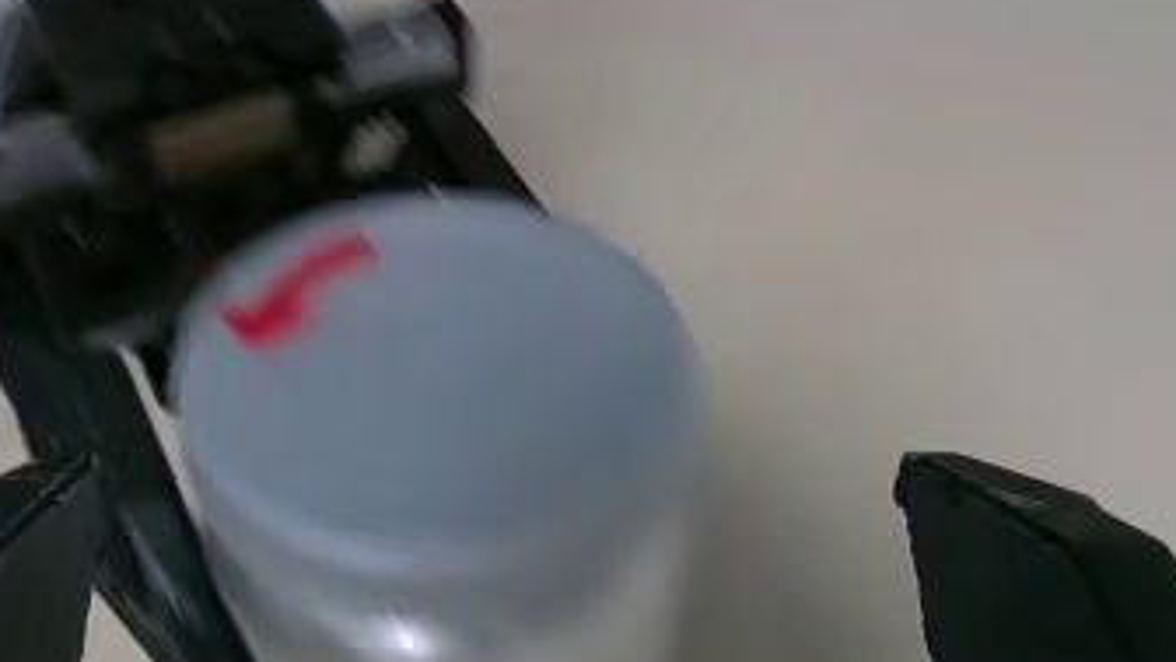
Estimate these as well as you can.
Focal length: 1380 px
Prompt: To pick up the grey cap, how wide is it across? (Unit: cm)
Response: 4.9 cm.

